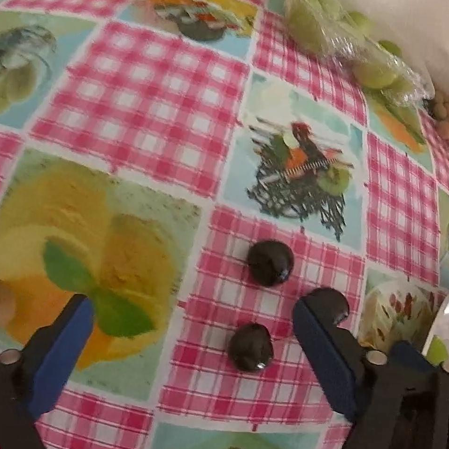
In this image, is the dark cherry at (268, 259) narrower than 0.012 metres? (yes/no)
no
